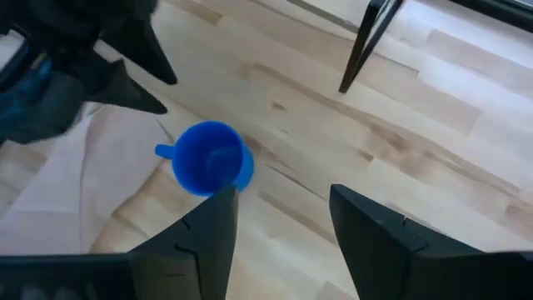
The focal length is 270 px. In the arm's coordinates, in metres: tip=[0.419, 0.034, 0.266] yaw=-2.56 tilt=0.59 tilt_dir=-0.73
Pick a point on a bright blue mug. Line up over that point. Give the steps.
Bright blue mug: pixel (210, 154)
Where the gripper would land: (307, 204)
Gap right in the image ≈ -0.139 m
Gap up in the image ≈ 0.072 m
Image right, in the arm's axes = (cos(yaw), sin(yaw)) = (cos(-2.56), sin(-2.56)) = (-0.836, -0.549)
Image up, in the arm's axes = (-sin(yaw), cos(yaw)) = (0.549, -0.836)
Move = gap right × image right + gap up × image up = -0.139 × (-0.836, -0.549) + 0.072 × (0.549, -0.836) = (0.156, 0.016) m
Target = tip + move = (0.419, 0.034) + (0.156, 0.016) = (0.575, 0.050) m
Length of the move = √(0.156² + 0.016²) = 0.157 m
Lined up to begin with (within 0.02 m)? 0.157 ≥ 0.02, so no
